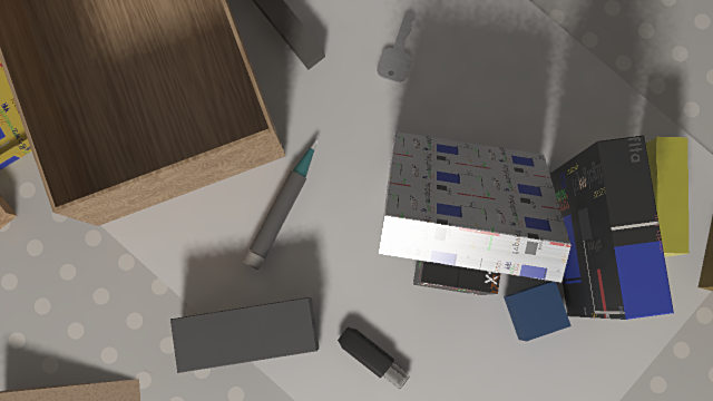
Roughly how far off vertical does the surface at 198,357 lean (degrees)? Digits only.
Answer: 90
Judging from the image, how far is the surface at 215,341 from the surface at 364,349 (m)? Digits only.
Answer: 0.102
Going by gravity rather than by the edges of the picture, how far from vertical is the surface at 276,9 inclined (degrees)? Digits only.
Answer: 90
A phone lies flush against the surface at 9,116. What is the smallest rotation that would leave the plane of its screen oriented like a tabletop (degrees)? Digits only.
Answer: 0
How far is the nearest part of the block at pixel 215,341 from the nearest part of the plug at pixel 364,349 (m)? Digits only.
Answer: 0.013
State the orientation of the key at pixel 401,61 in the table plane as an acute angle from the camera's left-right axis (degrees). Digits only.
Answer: 72
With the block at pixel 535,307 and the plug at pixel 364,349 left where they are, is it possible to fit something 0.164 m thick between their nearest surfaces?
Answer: no
